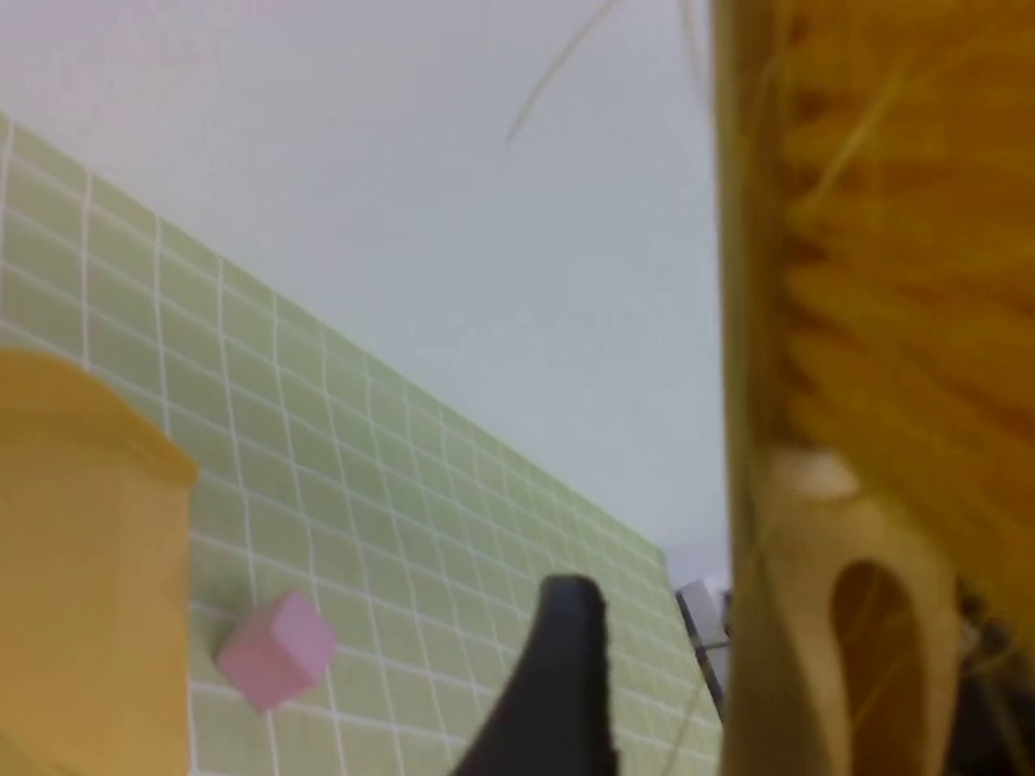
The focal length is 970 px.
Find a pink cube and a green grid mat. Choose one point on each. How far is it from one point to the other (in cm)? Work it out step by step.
Pink cube: at (275, 650), depth: about 43.9 cm
Green grid mat: at (372, 469), depth: about 66.2 cm
Difference across the image: about 6.6 cm
Depth difference = 66.2 - 43.9 = 22.3 cm
Straight-line distance = sqrt(difference across the image^2 + depth difference^2) = sqrt(6.6^2 + 22.3^2) = 23.3 cm
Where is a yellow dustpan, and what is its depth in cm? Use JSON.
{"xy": [81, 566], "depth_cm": 40.5}
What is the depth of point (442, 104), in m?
0.592
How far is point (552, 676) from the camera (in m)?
0.087
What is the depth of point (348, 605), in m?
0.554
